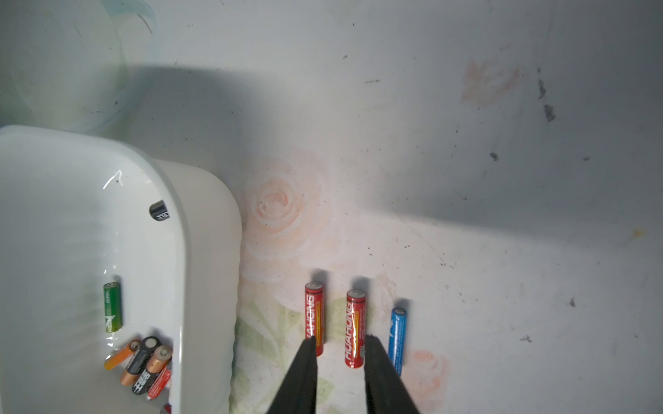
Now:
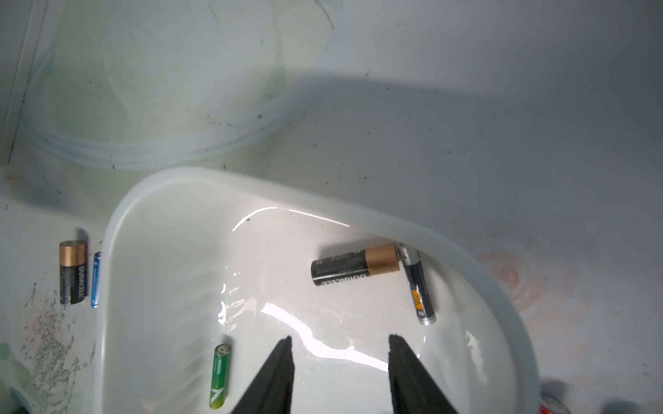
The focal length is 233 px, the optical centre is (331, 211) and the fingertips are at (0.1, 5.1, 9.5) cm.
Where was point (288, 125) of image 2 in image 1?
[134, 107]
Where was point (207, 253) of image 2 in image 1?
[85, 207]
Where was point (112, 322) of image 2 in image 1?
out of view
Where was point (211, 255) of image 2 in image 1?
[91, 209]
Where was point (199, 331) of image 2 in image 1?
[91, 272]
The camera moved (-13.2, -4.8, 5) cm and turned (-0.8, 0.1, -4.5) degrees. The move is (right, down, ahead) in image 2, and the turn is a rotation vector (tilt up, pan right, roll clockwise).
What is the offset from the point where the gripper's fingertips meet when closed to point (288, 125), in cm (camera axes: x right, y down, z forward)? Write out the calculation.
Match in image 1: (134, 107)
Lens distortion: small
Corrected for the turn = (134, 107) rotated by (0.8, -0.1, 4.5) degrees = (141, 88)
Parallax in x = 141 − 288 = -147 px
Pixels from centre = 141 − 331 = -190 px
Depth = (focal length × move right − pixels from centre × move ahead) / parallax = (233 × (-13.2) − (-190) × 5) / (-147) = (-3075.6 − (-950)) / (-147) = -2125.6 / (-147) = 14.5 cm
Right of the camera ≈ -2.7 cm
Down from the camera ≈ -5.0 cm
Offset = (right, down, depth) − fingertips = (-2.7, -5.0, 14.5) − (0.1, 5.1, 9.5) = (-2.8, -10.1, 5.0) cm
Between the fingers? no
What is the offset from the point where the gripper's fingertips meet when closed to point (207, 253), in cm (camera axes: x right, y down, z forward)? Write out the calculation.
Match in image 1: (85, 207)
Lens distortion: small
Corrected for the turn = (85, 207) rotated by (0.8, -0.1, 4.5) degrees = (85, 184)
Parallax in x = 85 − 207 = -122 px
Pixels from centre = 85 − 331 = -246 px
Depth = (focal length × move right − pixels from centre × move ahead) / parallax = (233 × (-13.2) − (-246) × 5) / (-122) = (-3075.6 − (-1230)) / (-122) = -1845.6 / (-122) = 15.1 cm
Right of the camera ≈ -8.1 cm
Down from the camera ≈ 2.5 cm
Offset = (right, down, depth) − fingertips = (-8.1, 2.5, 15.1) − (0.1, 5.1, 9.5) = (-8.2, -2.6, 5.6) cm
Between the fingers? no
